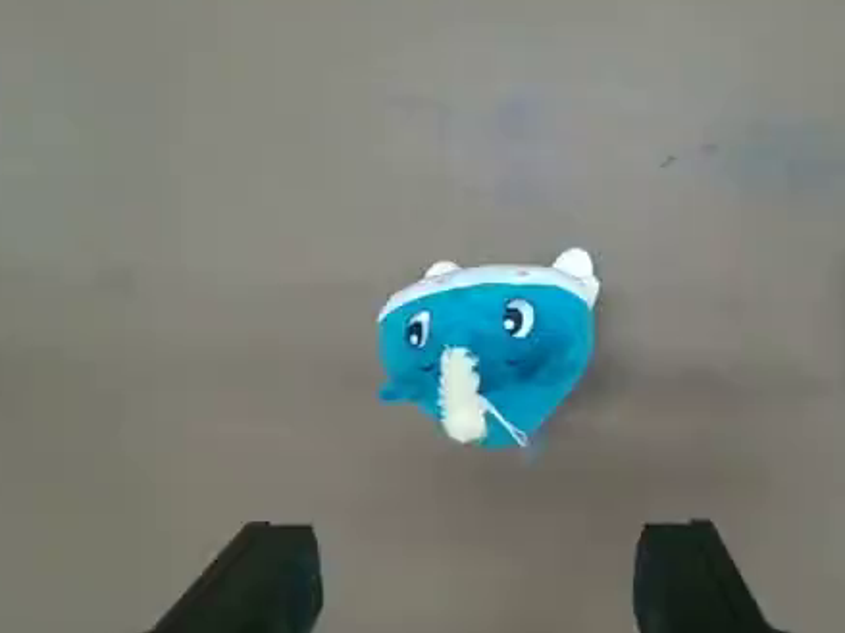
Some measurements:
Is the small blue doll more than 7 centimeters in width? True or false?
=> true
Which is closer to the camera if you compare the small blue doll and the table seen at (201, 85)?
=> For the small blue doll versus the table, closer to the camera is the small blue doll.
